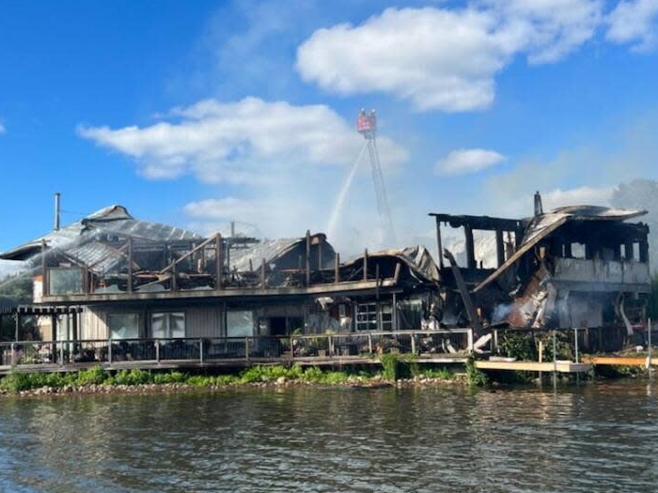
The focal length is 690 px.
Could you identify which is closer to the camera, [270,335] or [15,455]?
[15,455]

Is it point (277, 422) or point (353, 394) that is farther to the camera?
point (353, 394)

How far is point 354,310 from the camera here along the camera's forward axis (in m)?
36.8

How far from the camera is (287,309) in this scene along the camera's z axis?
122 feet

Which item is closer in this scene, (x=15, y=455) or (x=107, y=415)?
(x=15, y=455)

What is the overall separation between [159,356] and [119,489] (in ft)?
68.5

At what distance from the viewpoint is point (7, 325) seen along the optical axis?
4653cm

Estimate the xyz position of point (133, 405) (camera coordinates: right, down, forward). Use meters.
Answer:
(-7.71, 6.31, 27.06)

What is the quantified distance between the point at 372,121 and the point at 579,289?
30672mm

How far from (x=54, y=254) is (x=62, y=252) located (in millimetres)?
1000

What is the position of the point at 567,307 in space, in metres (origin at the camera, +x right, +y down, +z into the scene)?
(12.67, 3.27, 36.10)

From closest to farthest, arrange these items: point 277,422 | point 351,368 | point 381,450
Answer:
point 381,450
point 277,422
point 351,368

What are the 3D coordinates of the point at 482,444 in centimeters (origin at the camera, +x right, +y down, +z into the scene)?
(372, 480, 1622)

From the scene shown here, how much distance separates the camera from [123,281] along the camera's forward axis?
36.2m

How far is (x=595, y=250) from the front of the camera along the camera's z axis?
38303 millimetres

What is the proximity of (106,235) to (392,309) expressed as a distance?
20.0 metres

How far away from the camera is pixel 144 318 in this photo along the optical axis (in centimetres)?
3711

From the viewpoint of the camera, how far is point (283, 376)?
3285cm

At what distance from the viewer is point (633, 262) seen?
3915 cm

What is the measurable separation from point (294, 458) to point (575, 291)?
25.7m

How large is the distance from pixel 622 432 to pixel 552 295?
18328mm

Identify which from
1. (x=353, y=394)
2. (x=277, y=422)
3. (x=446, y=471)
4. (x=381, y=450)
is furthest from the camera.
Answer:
(x=353, y=394)

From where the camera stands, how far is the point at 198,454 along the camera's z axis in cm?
1652
